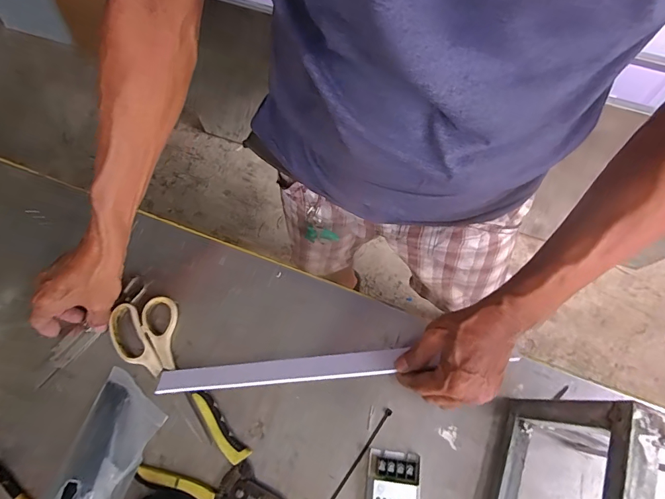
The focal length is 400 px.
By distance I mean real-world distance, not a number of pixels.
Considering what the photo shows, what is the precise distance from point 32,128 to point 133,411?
1.61 m

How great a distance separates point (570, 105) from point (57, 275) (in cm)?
48.6

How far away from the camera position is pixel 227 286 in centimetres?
51.3

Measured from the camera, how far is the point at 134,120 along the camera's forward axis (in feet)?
1.23

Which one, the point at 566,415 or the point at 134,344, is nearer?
the point at 566,415

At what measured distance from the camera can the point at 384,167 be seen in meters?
0.33

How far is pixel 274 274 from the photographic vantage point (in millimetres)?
514

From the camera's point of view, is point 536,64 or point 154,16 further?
point 154,16

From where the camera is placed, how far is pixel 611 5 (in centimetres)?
19.2

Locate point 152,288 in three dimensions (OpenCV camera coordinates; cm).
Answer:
(-22.7, 4.8, 51.3)

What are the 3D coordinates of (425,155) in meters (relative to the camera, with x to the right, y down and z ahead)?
(0.072, -0.074, 0.309)

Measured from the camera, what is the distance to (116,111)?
0.36 meters

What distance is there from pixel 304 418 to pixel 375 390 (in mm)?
85

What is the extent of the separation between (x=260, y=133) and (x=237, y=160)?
1.01 meters

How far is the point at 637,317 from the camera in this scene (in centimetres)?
126.2

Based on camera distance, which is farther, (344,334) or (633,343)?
(633,343)

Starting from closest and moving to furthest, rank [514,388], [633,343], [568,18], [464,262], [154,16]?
1. [568,18]
2. [154,16]
3. [514,388]
4. [464,262]
5. [633,343]

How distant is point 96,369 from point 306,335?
0.803 ft

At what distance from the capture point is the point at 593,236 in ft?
1.10

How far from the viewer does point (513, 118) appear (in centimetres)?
27.1

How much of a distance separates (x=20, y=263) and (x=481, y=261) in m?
0.62

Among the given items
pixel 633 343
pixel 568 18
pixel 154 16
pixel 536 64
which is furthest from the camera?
pixel 633 343

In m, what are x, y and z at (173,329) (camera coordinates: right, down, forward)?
(-0.189, 0.094, 0.487)
